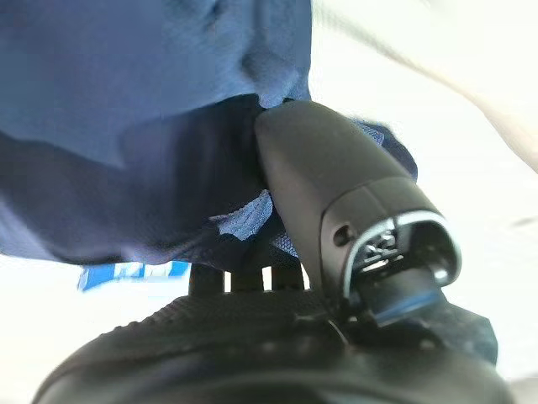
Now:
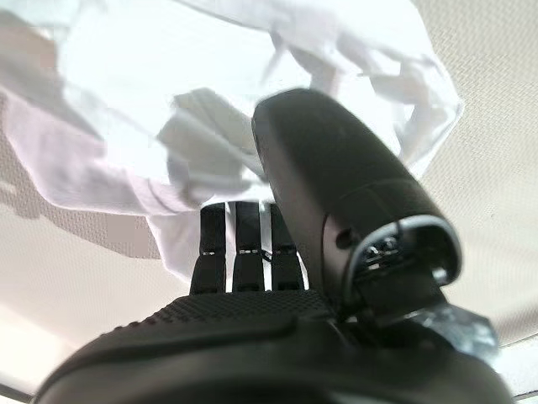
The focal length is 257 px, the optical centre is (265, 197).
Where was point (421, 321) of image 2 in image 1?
on the gripper
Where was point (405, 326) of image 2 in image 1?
on the gripper
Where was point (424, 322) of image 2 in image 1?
on the gripper
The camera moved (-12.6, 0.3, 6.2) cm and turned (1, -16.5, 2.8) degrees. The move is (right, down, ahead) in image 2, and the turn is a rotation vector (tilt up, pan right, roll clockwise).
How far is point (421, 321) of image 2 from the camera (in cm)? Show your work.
In image 1: it moves with the camera, so can't triangulate
Depth by eye ~ 4.7 cm
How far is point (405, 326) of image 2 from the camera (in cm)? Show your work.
In image 1: it moves with the camera, so can't triangulate
Depth by eye ~ 4.7 cm
